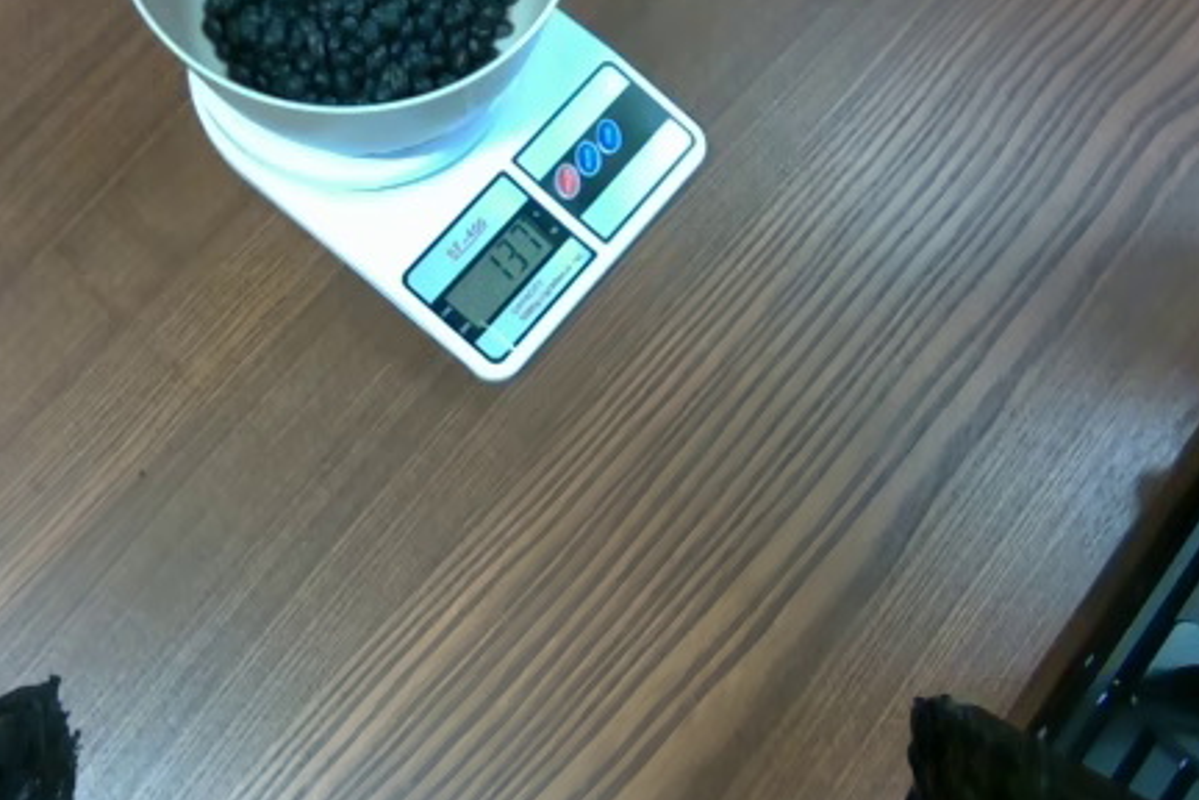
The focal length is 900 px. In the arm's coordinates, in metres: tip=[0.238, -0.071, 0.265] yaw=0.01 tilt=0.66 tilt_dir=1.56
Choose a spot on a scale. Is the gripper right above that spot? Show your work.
Scale: at (487, 220)
Going straight down, the gripper lands at: (496, 641)
Gap right in the image ≈ -0.006 m
Gap up in the image ≈ 0.175 m
Image right, in the arm's axes = (cos(yaw), sin(yaw)) = (cos(0.01), sin(0.01)) = (1.000, 0.010)
Image up, in the arm's axes = (-sin(yaw), cos(yaw)) = (-0.010, 1.000)
Move = gap right · image right + gap up · image up = -0.006 · (1.000, 0.010) + 0.175 · (-0.010, 1.000) = (-0.008, 0.175) m
Target = tip + move = (0.238, -0.071) + (-0.008, 0.175) = (0.230, 0.104) m
Length of the move = √((-0.008)² + 0.175²) = 0.175 m
Lined up (within 0.02 m)? 0.175 ≥ 0.02, so no
